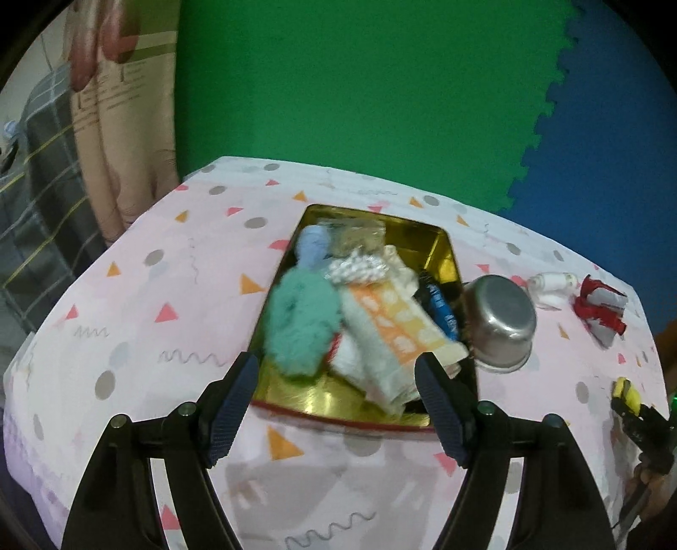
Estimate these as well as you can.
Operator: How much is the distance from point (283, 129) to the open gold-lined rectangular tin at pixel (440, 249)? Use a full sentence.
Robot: Going straight from point (283, 129) to the open gold-lined rectangular tin at pixel (440, 249) covers 38.9 centimetres.
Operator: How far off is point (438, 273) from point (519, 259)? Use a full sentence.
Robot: The direct distance between point (519, 259) and point (438, 273) works out to 19.4 centimetres.
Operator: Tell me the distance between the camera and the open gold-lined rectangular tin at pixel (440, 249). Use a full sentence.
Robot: From where the picture was taken, the open gold-lined rectangular tin at pixel (440, 249) is about 30.2 centimetres away.
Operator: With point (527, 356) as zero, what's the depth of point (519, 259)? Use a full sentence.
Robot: The difference in camera distance, point (519, 259) minus point (527, 356), is 11.6 centimetres.
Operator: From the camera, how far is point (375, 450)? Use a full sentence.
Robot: The depth of point (375, 450) is 17.7 centimetres.
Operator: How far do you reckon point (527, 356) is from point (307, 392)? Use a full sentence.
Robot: A straight line from point (527, 356) to point (307, 392) would be 25.1 centimetres long.
